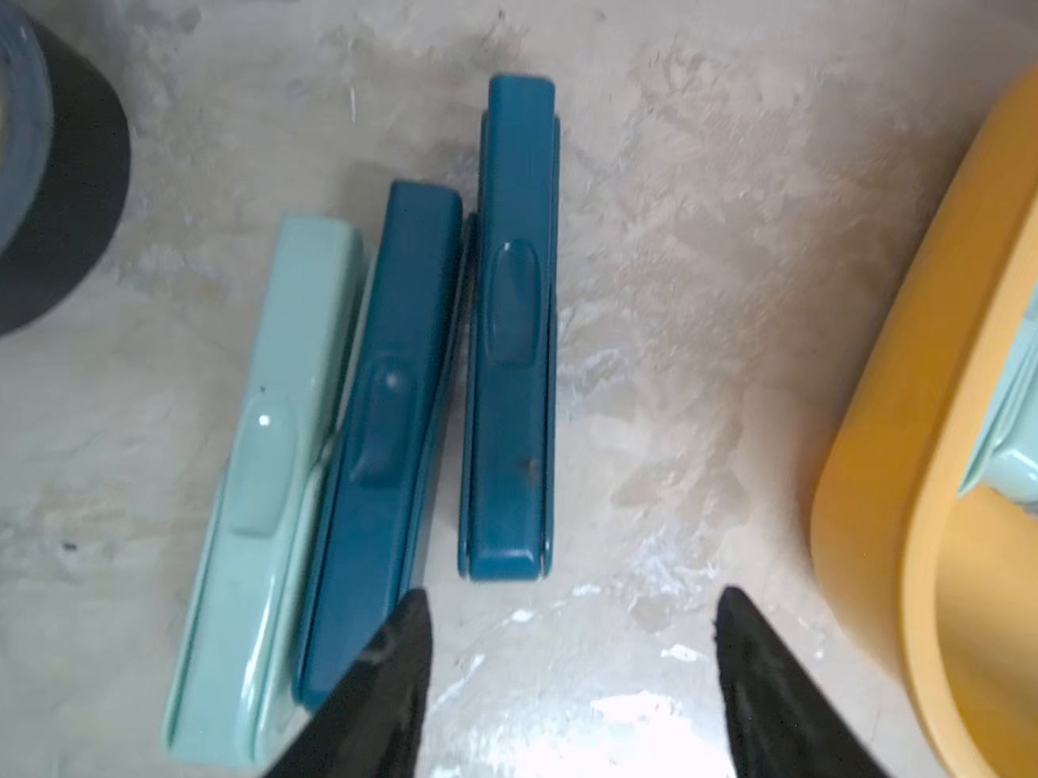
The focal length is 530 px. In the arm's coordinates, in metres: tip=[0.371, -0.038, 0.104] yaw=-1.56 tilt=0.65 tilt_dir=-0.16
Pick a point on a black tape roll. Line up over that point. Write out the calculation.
Black tape roll: pixel (46, 192)
Spot straight below the gripper: (561, 538)
Gap right in the image ≈ -0.145 m
Gap up in the image ≈ 0.090 m
Image right, in the arm's axes = (cos(yaw), sin(yaw)) = (cos(-1.56), sin(-1.56)) = (0.011, -1.000)
Image up, in the arm's axes = (-sin(yaw), cos(yaw)) = (1.000, 0.011)
Move = gap right · image right + gap up · image up = -0.145 · (0.011, -1.000) + 0.090 · (1.000, 0.011) = (0.088, 0.146) m
Target = tip + move = (0.371, -0.038) + (0.088, 0.146) = (0.459, 0.108) m
Length of the move = √(0.088² + 0.146²) = 0.170 m
Lined up already (within 0.02 m)? 0.170 ≥ 0.02, so no
